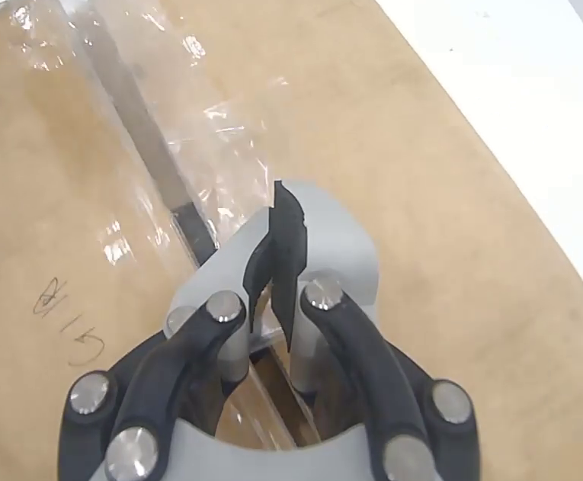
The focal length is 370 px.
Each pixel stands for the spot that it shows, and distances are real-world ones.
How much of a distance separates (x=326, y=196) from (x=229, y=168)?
2.27 inches

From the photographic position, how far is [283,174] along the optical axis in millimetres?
147

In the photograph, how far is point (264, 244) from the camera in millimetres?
108

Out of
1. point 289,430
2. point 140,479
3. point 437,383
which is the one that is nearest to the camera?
point 140,479

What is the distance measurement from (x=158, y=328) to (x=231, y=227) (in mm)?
46

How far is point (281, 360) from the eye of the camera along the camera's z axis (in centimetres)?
13.5

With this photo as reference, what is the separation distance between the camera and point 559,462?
13.4 cm

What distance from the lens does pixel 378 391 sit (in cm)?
6.9

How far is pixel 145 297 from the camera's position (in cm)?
13.7

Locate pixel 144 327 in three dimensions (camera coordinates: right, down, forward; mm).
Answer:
(-56, 33, 136)

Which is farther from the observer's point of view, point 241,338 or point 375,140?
point 375,140

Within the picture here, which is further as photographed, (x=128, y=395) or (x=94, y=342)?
(x=94, y=342)

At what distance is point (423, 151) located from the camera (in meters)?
0.153

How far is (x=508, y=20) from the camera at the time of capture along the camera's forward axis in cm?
33.6

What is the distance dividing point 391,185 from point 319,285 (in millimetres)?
79

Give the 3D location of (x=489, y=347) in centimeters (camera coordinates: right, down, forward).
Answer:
(7.3, 4.0, 14.0)

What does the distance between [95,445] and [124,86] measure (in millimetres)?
136
